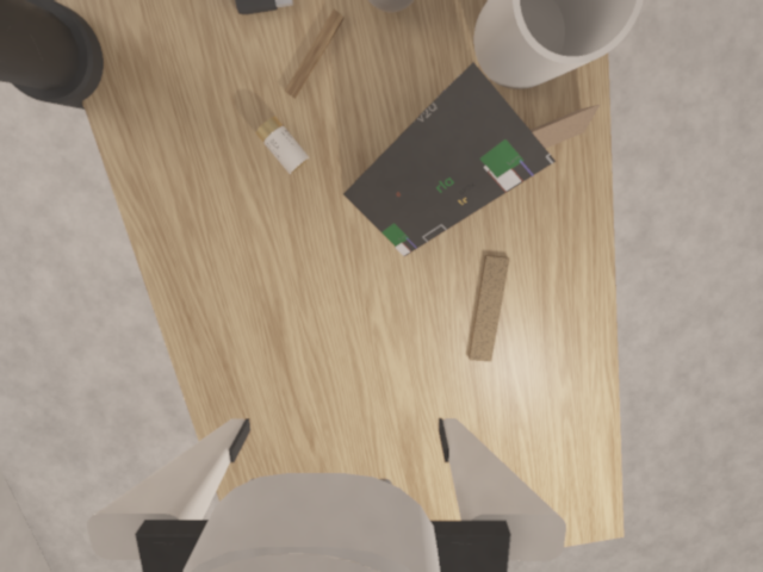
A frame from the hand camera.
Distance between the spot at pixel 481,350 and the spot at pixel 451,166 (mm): 230
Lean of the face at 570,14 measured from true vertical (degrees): 1
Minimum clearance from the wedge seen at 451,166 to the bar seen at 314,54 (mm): 98
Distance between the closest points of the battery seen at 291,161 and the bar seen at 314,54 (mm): 25
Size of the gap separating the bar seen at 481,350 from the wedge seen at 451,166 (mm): 62
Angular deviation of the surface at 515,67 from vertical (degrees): 0
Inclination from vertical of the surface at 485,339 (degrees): 90
